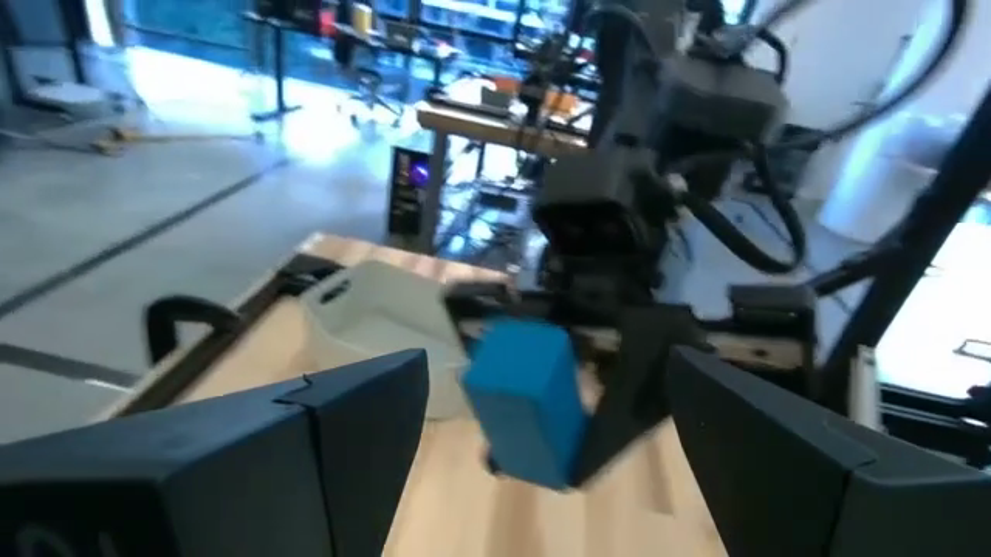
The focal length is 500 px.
1. Along the gripper's axis, how far is the blue block ahead of the jaws? Give it in m.
0.050m.
2. lateral offset of the blue block from the gripper fingers? Give it in m.
Left: 0.003m.
